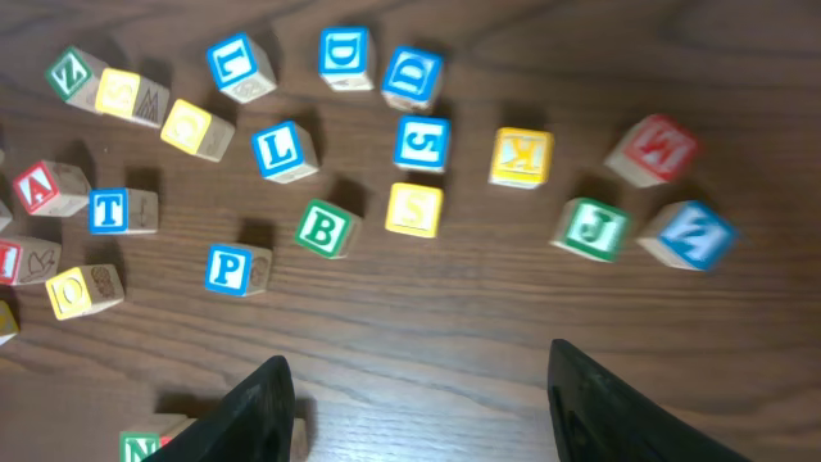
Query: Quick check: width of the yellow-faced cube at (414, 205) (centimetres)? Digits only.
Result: 3
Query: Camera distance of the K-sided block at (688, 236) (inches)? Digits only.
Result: 9
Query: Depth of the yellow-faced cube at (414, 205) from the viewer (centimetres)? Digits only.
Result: 25
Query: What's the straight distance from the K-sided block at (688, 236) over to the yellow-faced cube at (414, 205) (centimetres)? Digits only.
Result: 16
